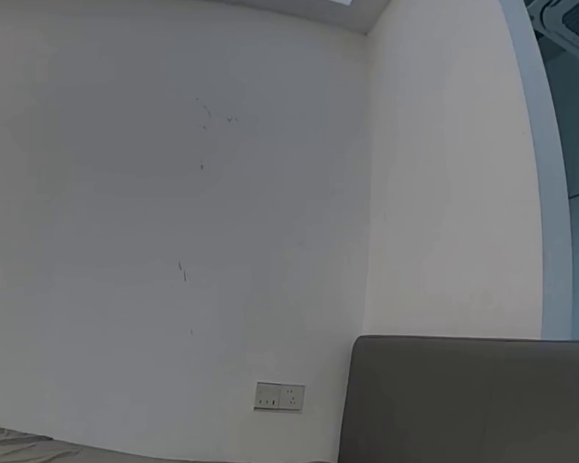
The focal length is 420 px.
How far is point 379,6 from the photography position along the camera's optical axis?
1.70 m

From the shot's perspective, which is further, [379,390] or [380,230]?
[380,230]

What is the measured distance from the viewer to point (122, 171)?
4.636 ft

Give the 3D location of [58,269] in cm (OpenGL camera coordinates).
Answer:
(-78.8, -11.7, -127.0)

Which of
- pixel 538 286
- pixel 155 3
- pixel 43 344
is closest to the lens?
pixel 538 286

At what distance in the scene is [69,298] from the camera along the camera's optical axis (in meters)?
1.26

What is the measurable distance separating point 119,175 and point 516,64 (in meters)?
1.29

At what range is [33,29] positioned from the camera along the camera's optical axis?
1.44 m

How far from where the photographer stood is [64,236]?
1.30m

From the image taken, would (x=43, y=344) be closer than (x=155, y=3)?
Yes

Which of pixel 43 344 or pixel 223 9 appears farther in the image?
pixel 223 9

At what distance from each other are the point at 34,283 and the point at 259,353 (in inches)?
32.93

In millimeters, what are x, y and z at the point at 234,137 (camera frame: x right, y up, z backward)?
(-198, 362, -1566)

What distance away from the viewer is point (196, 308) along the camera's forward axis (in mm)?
1382

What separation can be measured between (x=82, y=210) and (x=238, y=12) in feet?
3.63

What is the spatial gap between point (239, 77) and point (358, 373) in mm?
1215

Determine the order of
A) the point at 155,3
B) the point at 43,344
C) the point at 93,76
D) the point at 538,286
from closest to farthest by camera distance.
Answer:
the point at 538,286
the point at 43,344
the point at 93,76
the point at 155,3

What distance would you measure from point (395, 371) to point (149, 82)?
4.445 ft

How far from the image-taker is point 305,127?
166.2 cm

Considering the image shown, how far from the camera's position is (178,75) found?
1.56 meters

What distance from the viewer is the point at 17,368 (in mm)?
1150

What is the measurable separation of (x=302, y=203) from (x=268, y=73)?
57.1cm

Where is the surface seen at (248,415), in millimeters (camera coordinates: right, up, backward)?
(-129, -639, -1349)
